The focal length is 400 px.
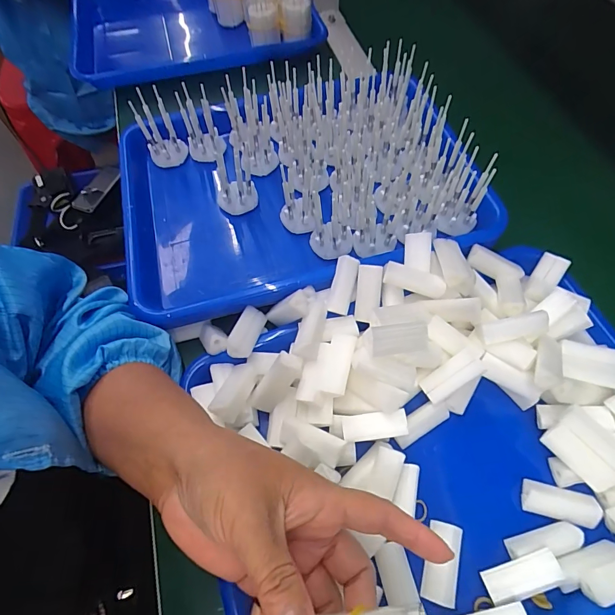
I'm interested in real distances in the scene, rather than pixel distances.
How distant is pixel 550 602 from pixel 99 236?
865 mm

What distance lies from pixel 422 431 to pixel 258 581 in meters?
0.169

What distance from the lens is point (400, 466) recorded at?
27.5 cm

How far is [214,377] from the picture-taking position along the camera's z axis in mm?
301

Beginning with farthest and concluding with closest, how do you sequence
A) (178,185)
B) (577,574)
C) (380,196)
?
(178,185) > (380,196) > (577,574)

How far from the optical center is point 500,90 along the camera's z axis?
1231mm

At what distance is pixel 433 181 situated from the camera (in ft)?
1.228

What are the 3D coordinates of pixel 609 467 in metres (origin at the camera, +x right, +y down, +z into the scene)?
(0.195, 0.103, 0.256)

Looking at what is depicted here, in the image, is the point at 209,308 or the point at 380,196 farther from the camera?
the point at 380,196

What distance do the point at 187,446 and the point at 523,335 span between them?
0.240 m

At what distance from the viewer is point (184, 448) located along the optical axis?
0.207m

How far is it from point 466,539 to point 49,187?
3.160ft

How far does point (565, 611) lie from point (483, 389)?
5.51 inches

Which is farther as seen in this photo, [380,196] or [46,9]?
[46,9]

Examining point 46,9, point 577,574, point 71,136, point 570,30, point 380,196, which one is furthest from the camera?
point 570,30

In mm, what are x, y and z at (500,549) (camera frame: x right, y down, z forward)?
(129, 162, 266)

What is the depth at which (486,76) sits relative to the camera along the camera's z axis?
3.986ft

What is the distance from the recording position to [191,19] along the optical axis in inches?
24.92

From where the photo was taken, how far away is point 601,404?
11.27 inches

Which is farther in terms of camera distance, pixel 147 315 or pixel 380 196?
pixel 380 196

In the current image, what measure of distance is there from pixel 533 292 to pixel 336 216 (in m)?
0.179

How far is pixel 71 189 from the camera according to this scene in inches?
32.73

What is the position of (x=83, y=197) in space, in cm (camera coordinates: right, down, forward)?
(-46.0, -22.7, 81.6)
